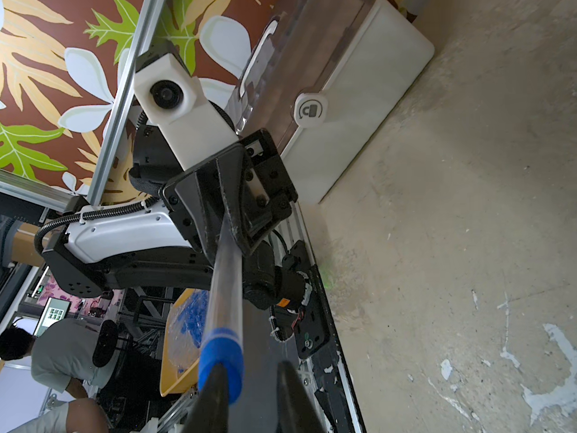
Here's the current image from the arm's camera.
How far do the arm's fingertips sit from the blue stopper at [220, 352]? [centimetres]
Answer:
I'd put it at 1.3 centimetres.
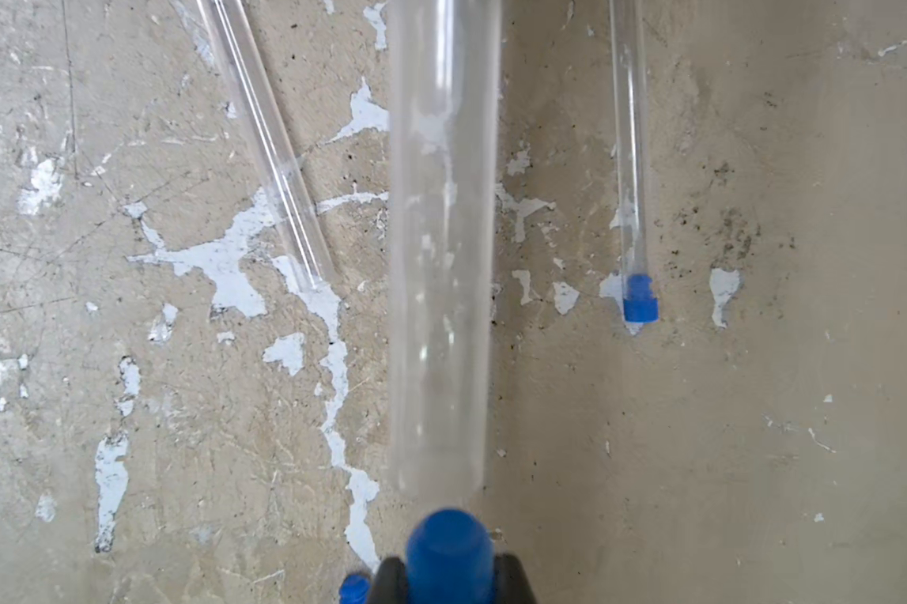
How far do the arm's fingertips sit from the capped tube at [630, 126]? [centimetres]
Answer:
I'd put it at 22.0 centimetres.
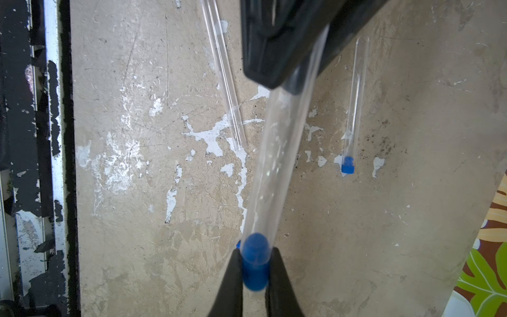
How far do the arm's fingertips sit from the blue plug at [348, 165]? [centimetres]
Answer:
I'd put it at 20.1 centimetres.
